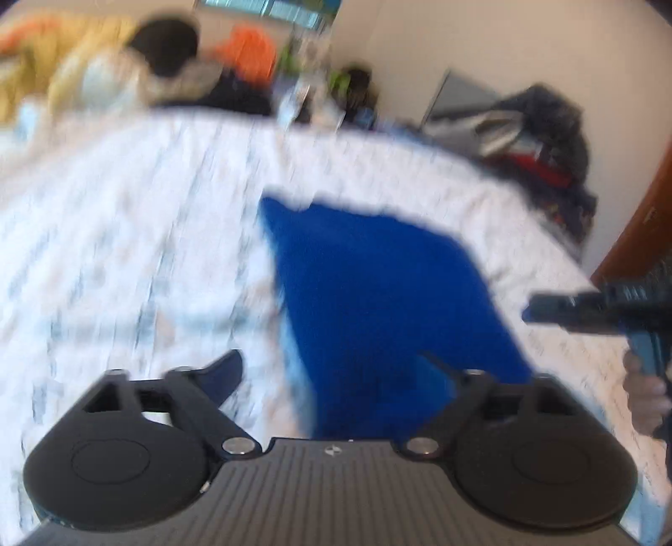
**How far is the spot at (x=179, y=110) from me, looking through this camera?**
0.548 m or so.

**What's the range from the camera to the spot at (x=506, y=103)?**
Maybe 1.477 m.

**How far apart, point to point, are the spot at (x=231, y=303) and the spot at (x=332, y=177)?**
0.318 m or so.

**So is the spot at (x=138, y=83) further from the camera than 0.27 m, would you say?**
Yes.

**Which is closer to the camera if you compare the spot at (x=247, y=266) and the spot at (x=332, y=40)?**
The spot at (x=247, y=266), by the look of it.

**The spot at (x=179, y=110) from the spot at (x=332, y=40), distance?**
Looks like 2.348 m.

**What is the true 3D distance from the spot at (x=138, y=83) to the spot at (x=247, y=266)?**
approx 0.577 m

